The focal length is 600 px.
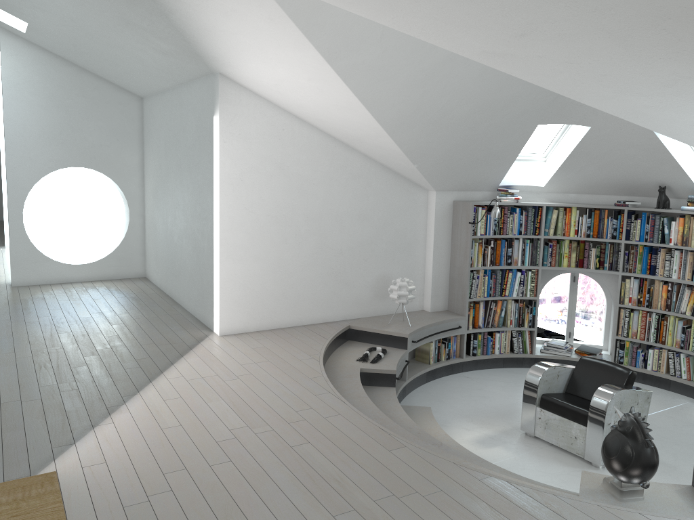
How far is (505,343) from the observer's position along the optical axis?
7468mm

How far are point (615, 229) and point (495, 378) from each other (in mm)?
2259

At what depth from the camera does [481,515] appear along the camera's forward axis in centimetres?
311

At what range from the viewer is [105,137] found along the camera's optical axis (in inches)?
332

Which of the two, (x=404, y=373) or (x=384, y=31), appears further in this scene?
(x=404, y=373)

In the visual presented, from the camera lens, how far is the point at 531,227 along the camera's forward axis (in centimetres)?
731

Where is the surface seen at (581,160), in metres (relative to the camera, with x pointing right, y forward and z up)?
(2.66, 6.82, 0.92)

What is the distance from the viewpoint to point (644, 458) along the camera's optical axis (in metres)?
3.46

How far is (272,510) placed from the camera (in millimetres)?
3103

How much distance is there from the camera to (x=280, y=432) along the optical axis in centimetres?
399

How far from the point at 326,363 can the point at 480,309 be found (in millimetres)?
2352

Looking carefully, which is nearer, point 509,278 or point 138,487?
point 138,487

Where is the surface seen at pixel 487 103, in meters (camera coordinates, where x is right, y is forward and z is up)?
(1.30, 5.55, 1.28)

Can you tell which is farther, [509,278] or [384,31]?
[509,278]

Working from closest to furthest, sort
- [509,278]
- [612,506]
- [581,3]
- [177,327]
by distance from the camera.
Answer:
[581,3] < [612,506] < [177,327] < [509,278]

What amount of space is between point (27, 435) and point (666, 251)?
6.55m

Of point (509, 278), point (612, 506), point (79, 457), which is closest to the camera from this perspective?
point (612, 506)

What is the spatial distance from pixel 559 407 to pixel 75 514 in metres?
3.97

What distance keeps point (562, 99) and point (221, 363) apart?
13.3ft

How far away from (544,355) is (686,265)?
1913 mm

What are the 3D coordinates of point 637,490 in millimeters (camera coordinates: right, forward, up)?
(1743, 3605, -1493)

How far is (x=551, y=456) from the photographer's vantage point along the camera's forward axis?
5224 mm

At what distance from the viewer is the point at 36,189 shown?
38.1ft
